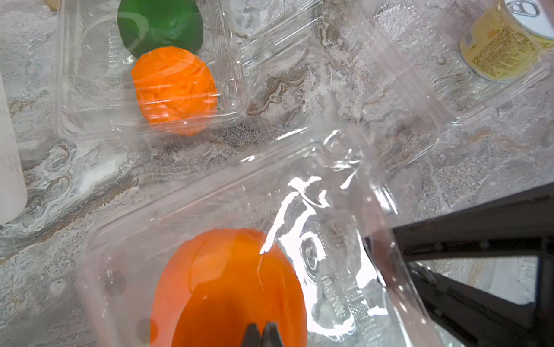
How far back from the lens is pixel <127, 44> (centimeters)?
Maybe 24.3 cm.

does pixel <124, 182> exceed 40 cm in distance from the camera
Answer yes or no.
no

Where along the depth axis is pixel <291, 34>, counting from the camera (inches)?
It's about 12.8 in away.

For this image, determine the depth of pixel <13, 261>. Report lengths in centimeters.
Maybe 20.4 cm.

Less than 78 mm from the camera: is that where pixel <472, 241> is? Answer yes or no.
no

